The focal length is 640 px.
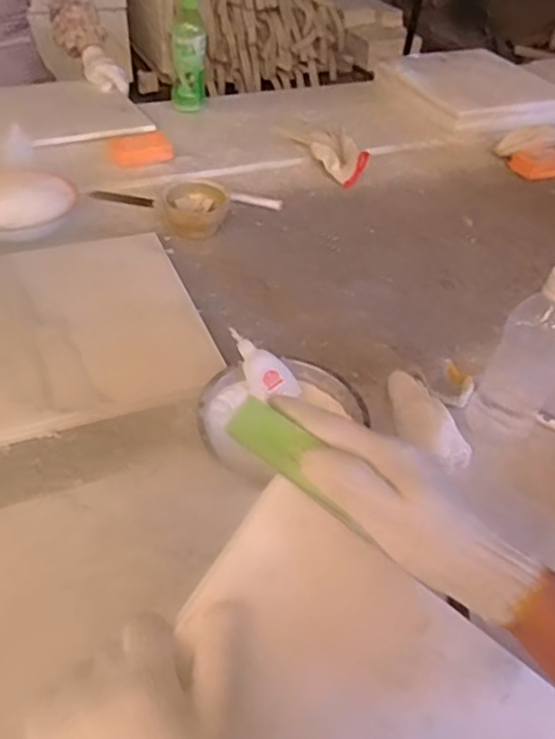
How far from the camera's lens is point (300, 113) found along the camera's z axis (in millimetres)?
1220

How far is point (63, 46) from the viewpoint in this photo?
1279 millimetres

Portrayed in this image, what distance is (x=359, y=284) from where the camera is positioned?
88.9cm

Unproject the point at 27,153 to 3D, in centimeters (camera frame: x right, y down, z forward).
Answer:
(-38.3, -33.0, 93.7)

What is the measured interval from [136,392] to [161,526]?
163 mm

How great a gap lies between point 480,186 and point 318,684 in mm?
934

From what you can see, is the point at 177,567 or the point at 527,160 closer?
the point at 177,567

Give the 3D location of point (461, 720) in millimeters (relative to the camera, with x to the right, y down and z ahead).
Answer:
(120, 230, 453)

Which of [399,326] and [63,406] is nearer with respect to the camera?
[63,406]

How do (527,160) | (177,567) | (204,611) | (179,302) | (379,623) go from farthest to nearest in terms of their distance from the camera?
1. (527,160)
2. (179,302)
3. (177,567)
4. (379,623)
5. (204,611)

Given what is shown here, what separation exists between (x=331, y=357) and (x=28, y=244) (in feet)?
1.360

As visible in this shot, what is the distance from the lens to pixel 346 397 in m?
0.657

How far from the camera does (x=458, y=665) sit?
0.443 m

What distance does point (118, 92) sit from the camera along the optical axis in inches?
47.00

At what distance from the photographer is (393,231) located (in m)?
0.990

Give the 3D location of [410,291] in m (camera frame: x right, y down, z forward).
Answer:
(0.181, -0.108, 0.892)

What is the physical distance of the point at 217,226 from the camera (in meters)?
0.903

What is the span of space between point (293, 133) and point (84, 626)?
0.924 meters

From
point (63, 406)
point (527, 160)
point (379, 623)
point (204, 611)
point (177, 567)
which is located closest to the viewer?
point (204, 611)

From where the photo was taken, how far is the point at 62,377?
678 mm

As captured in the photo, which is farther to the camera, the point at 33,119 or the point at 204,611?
the point at 33,119

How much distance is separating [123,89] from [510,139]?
74.0cm

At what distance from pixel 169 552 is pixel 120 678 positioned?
0.744 ft
